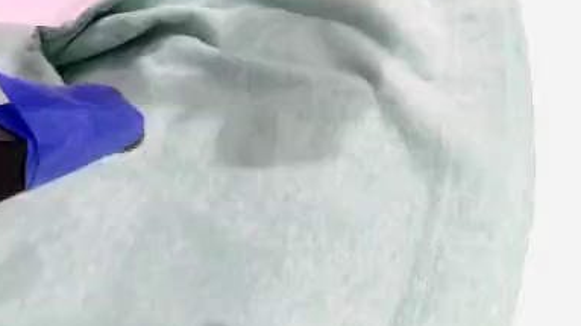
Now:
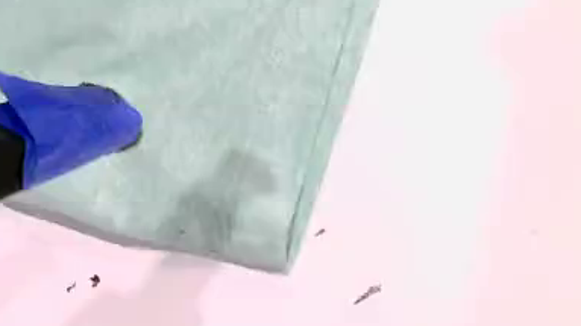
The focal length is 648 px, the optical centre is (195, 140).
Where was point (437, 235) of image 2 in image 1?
out of view
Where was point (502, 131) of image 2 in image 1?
out of view
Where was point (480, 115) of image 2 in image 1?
out of view
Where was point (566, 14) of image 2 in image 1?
out of view
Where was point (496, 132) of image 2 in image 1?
out of view
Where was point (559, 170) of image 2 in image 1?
out of view
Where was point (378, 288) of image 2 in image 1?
out of view
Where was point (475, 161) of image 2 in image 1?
out of view
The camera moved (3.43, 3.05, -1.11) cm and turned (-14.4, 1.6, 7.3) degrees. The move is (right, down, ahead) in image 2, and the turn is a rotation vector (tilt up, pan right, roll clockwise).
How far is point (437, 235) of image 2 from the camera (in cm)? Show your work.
Same point in image 1: out of view, so can't triangulate
Depth: about 14.5 cm
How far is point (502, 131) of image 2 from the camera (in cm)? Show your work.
Same point in image 1: out of view, so can't triangulate
Depth: about 14.9 cm
